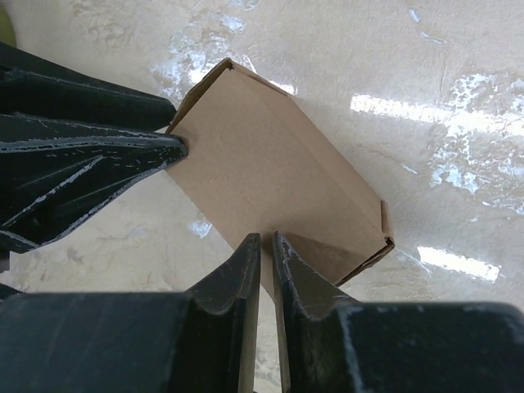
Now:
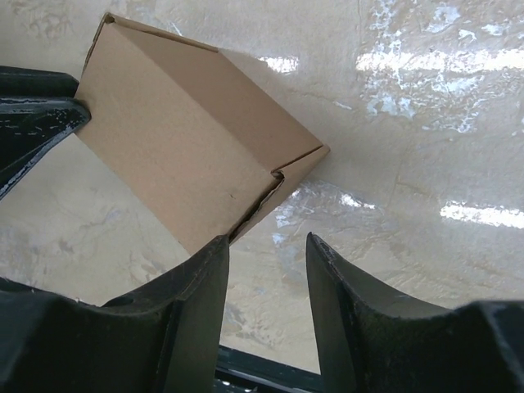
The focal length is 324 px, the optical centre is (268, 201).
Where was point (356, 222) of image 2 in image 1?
[402, 280]
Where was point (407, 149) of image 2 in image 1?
[464, 220]
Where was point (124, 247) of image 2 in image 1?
[143, 267]
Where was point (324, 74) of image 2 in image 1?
[396, 137]
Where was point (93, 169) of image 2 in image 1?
hidden
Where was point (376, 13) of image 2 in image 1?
[456, 92]
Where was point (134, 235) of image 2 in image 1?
[158, 256]
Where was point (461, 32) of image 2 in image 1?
out of view
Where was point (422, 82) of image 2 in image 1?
[490, 162]
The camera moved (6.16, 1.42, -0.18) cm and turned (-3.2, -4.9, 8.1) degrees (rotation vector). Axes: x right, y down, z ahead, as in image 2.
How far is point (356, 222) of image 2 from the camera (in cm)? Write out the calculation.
Same point in image 1: (402, 280)
Lens distortion: small
Corrected for the turn = (402, 280) rotated by (3.2, 4.9, -8.1) degrees = (443, 242)
Disparity in x = 443 - 356 = 87 px
Pixels from centre = 443 - 268 = 175 px
Depth = (focal length × move right - pixels from centre × move ahead) / disparity = (324 × 6.16 - 175 × (-0.18)) / 87 = (1995.84 - (-31.5)) / 87 = 2027.34 / 87 = 23.3 cm
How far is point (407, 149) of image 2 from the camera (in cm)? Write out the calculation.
Same point in image 1: (464, 220)
Lens distortion: small
Corrected for the turn = (464, 220) rotated by (3.2, 4.9, -8.1) degrees = (504, 171)
Disparity in x = 504 - 407 = 97 px
Pixels from centre = 504 - 268 = 236 px
Depth = (focal length × move right - pixels from centre × move ahead) / disparity = (324 × 6.16 - 236 × (-0.18)) / 97 = (1995.84 - (-42.48)) / 97 = 2038.32 / 97 = 21.0 cm
